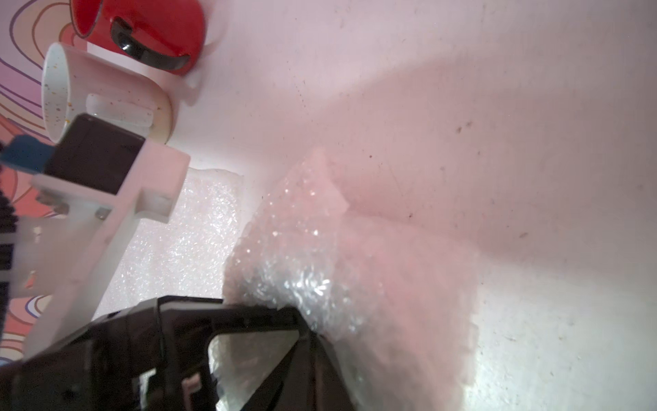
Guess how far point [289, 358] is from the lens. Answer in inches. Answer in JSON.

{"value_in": 3.1}

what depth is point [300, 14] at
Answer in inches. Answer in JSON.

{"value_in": 7.5}

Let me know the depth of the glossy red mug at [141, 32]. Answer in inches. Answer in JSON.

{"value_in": 8.0}

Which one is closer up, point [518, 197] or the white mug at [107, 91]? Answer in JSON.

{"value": "point [518, 197]"}

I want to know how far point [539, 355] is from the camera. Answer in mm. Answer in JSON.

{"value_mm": 122}

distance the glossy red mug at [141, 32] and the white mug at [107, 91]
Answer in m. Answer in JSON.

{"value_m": 0.063}

